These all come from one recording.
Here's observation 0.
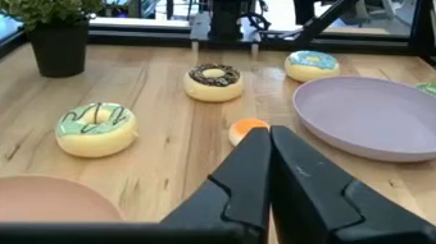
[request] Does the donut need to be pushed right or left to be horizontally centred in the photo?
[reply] Right.
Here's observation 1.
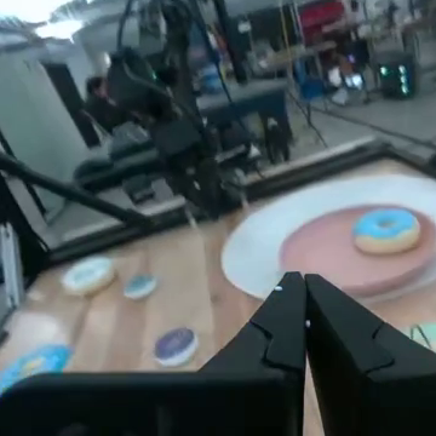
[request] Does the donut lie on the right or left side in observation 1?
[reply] Right.
